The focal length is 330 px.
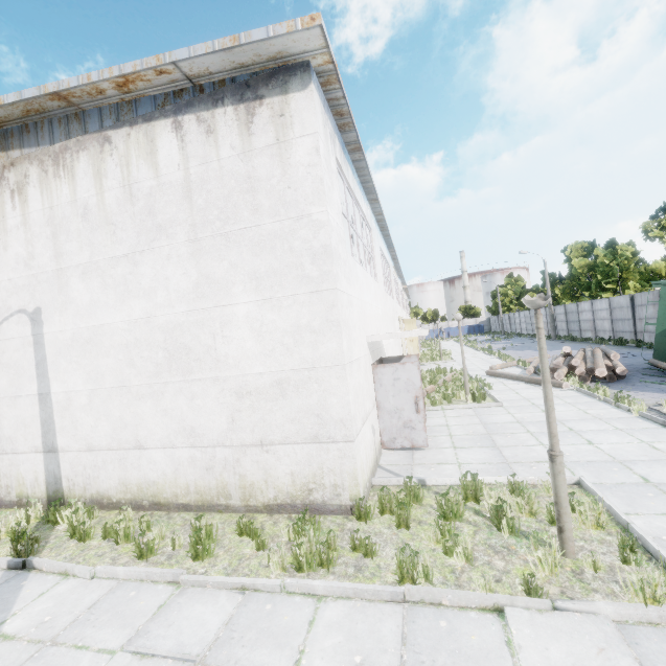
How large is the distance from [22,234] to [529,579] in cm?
1132

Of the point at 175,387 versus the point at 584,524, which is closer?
the point at 584,524

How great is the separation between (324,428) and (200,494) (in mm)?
2940

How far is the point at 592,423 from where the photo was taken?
29.4 ft

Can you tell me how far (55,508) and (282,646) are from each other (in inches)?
247

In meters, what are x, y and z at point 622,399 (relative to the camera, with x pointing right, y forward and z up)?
(8.62, 9.95, -1.99)

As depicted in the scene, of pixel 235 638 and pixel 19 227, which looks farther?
pixel 19 227

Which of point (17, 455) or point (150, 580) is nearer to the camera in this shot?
point (150, 580)

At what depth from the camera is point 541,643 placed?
311 centimetres

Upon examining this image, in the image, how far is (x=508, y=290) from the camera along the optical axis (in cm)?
6284

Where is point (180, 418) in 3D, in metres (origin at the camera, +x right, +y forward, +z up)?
(-3.03, 6.65, -1.70)

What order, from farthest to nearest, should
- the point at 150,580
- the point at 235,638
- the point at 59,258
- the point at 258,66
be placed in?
1. the point at 59,258
2. the point at 258,66
3. the point at 150,580
4. the point at 235,638

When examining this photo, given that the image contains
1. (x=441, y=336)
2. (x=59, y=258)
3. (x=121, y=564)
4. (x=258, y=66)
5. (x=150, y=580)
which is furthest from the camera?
(x=441, y=336)

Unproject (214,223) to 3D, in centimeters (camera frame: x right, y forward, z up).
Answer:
(-225, 638, 209)

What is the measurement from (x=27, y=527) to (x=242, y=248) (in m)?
6.56

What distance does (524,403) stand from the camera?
39.0 feet

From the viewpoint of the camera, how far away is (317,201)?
231 inches

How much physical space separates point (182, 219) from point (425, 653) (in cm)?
735

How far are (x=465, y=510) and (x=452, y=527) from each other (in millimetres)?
339

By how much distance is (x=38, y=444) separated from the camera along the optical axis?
7.61m

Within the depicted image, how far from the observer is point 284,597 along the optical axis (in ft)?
13.5

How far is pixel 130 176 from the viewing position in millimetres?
6851

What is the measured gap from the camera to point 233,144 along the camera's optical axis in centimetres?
625
